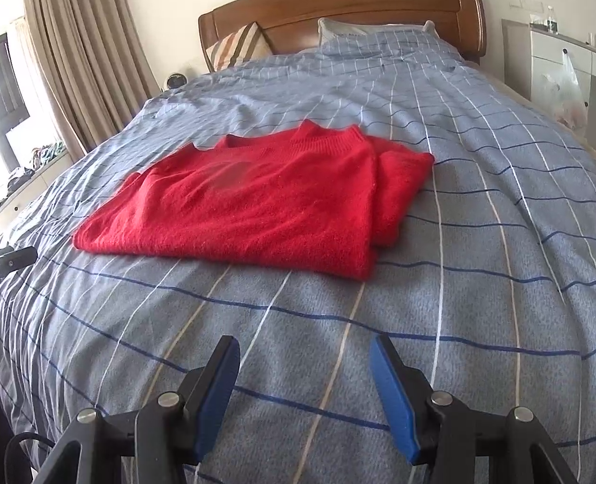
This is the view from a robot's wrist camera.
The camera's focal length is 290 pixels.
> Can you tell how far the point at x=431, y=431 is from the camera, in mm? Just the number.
61
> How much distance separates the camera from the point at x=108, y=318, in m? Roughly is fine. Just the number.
0.20
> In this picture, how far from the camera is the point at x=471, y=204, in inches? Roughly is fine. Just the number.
8
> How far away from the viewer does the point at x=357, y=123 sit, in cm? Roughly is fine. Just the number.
40
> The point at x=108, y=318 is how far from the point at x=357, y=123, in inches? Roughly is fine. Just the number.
15
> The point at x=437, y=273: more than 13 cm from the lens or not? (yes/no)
yes
